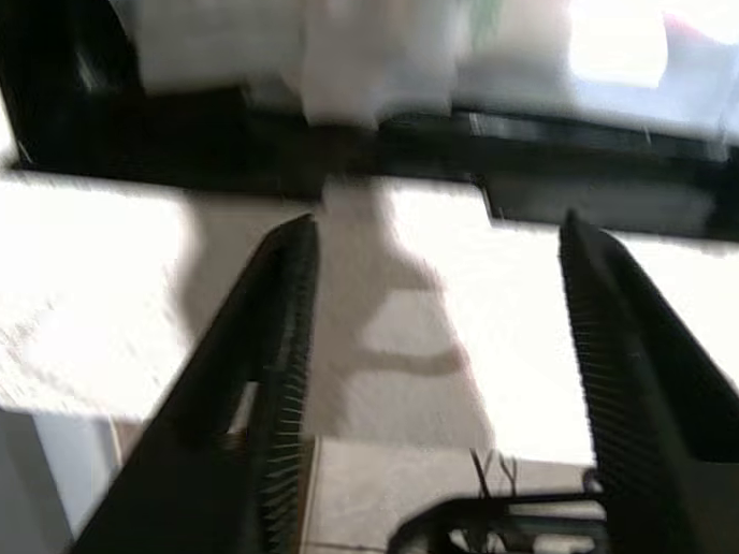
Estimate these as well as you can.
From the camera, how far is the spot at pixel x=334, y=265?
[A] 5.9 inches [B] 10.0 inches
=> B
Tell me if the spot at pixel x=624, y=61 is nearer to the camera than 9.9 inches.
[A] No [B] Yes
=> B
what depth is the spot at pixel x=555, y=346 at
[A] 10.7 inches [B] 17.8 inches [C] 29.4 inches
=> A
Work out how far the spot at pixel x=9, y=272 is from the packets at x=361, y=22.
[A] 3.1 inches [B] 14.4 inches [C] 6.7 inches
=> C
